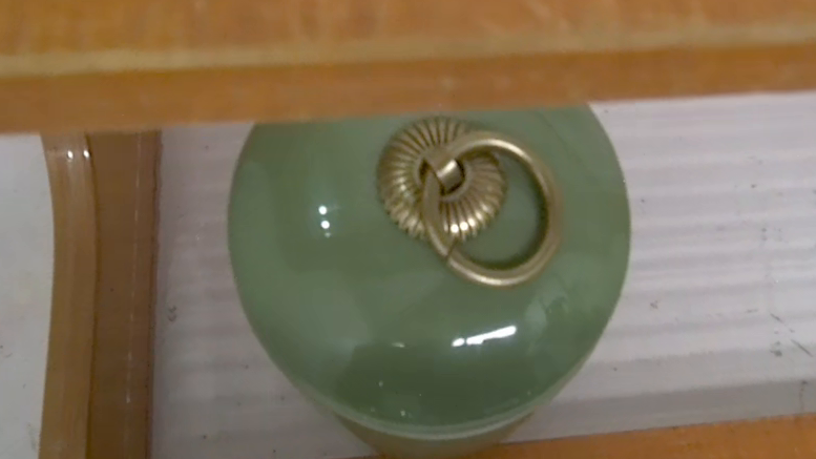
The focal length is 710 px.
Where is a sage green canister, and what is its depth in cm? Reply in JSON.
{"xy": [427, 241], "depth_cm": 11.6}
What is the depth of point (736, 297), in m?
0.228
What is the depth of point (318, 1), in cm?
6.3
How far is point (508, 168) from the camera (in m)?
0.120
